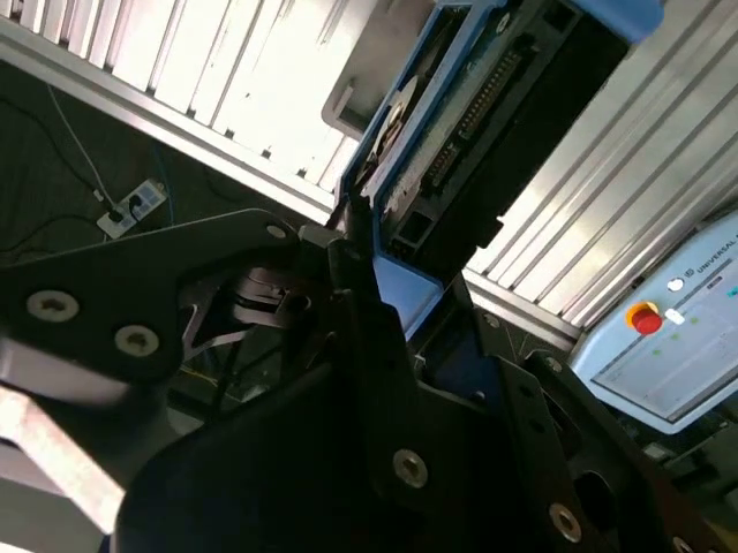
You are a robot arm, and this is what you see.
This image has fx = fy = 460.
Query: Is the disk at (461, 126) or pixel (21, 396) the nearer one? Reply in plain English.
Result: For the disk at (461, 126) versus pixel (21, 396), closer to the camera is pixel (21, 396).
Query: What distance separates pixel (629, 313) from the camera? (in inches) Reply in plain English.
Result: Pixel (629, 313) appears at a camera distance of 20.7 inches.
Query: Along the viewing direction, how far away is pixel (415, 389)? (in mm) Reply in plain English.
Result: From the viewpoint of this photo, pixel (415, 389) is 79 millimeters away.
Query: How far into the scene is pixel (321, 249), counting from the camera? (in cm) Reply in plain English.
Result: Along the camera's viewing axis, pixel (321, 249) is 11.3 centimeters out.
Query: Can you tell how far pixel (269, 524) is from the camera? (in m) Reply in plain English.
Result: The range from the camera to pixel (269, 524) is 0.056 meters.
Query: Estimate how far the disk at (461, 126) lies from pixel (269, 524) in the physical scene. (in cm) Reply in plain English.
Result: Pixel (269, 524) and the disk at (461, 126) sit about 9.2 centimeters from each other.
